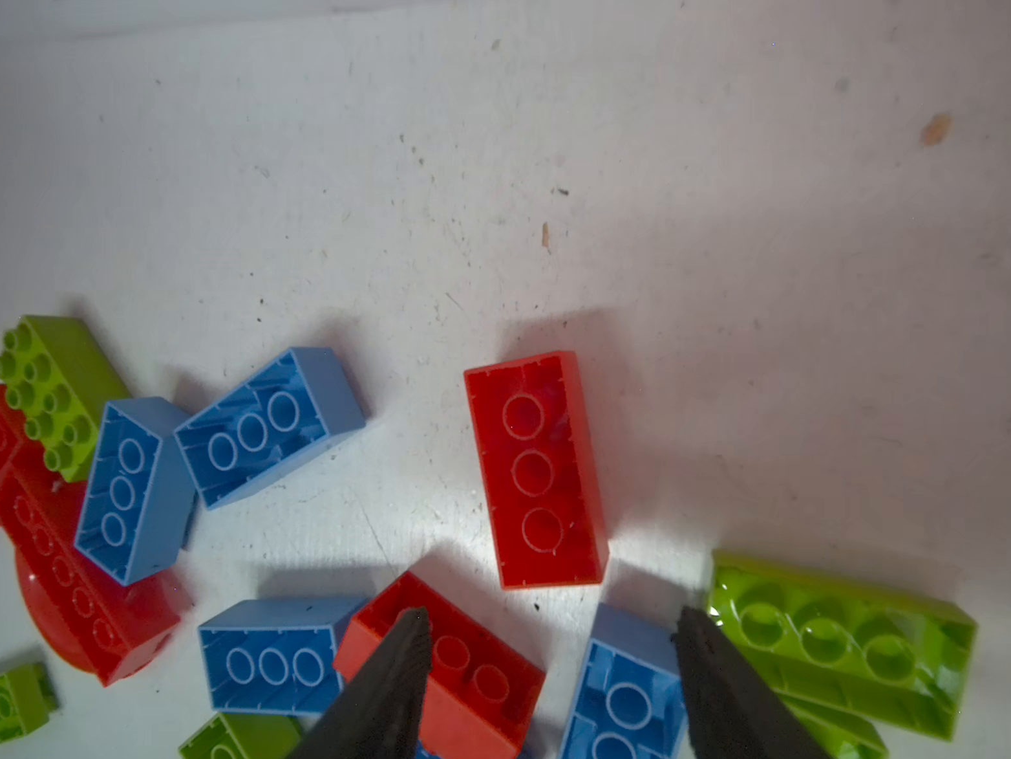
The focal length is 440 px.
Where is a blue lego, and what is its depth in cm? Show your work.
Position in the image: (289, 413)
Edge pixels: (191, 471), (345, 377)
Span in pixels = √((345 − 191)² + (471 − 377)²) = 180 px
Real span ≈ 7.0 cm
Depth = focal length × real span ÷ span in pixels = 440 × 7.0 ÷ 180 = 17.1 cm
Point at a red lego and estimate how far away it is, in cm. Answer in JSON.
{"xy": [527, 400], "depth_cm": 13.2}
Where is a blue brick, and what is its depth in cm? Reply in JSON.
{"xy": [143, 494], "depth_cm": 17.7}
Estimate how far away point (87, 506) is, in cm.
17.9
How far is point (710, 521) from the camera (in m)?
0.14
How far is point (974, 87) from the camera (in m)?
0.11
